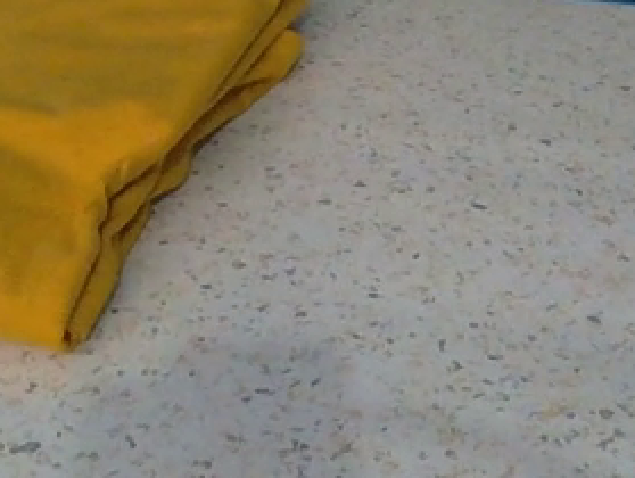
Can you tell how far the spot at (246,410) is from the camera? The z-distance from the camera to the spot at (246,410) is 22.8 centimetres.
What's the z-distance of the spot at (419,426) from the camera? The camera's distance to the spot at (419,426) comes out to 22.2 centimetres.
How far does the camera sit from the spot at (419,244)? The scene depth at the spot at (419,244) is 27.8 centimetres.
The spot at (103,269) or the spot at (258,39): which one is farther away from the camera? Of the spot at (103,269) and the spot at (258,39), the one with the larger depth is the spot at (258,39).
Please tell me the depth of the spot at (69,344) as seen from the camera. From where the picture was taken, the spot at (69,344) is about 24.1 centimetres away.
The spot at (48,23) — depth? The spot at (48,23) is at a depth of 35.6 centimetres.
